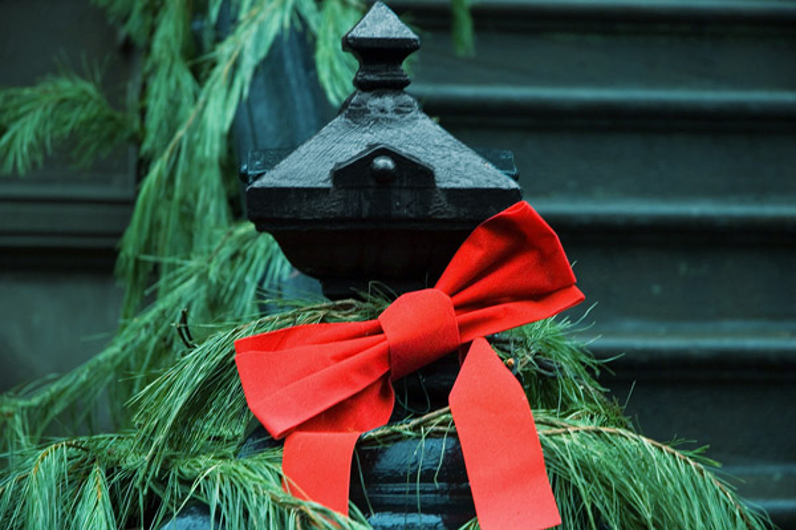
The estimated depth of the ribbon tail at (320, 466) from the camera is 41in.
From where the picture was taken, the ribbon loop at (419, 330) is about 43in away.
